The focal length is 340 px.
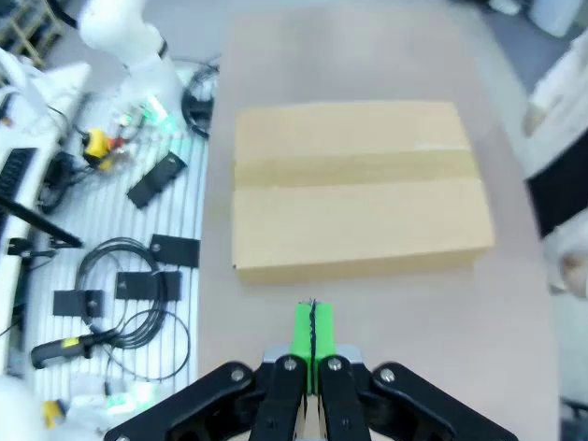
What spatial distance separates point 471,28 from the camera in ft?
6.593

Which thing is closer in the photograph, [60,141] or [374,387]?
[374,387]

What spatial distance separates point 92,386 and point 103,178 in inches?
19.44

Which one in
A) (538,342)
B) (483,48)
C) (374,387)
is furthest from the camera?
(483,48)

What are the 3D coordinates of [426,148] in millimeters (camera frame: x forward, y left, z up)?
(454, -190, 105)

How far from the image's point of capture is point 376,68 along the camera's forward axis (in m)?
0.653

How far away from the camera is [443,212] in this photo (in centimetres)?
41.7

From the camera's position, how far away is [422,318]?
1.528 ft

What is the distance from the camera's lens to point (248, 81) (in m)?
0.653

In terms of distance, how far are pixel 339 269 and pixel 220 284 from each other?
18.5 cm

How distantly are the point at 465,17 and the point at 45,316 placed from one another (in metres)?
3.012

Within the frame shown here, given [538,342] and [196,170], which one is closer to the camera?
[538,342]

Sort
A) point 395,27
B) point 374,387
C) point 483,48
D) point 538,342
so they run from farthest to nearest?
1. point 483,48
2. point 395,27
3. point 538,342
4. point 374,387

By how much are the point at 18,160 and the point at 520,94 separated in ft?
8.416

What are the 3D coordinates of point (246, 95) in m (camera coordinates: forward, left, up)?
(0.637, 0.094, 0.248)

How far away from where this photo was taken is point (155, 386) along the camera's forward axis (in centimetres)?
56.9

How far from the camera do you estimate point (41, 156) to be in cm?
72.1

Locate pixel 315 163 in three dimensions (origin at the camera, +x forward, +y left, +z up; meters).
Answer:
(0.451, -0.029, 0.076)

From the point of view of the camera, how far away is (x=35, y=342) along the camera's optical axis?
23.53 inches

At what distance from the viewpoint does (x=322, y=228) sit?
0.417 meters

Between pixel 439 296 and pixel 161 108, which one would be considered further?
pixel 161 108

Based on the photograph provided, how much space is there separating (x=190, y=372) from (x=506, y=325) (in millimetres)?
570

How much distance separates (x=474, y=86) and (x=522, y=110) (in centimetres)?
154.5
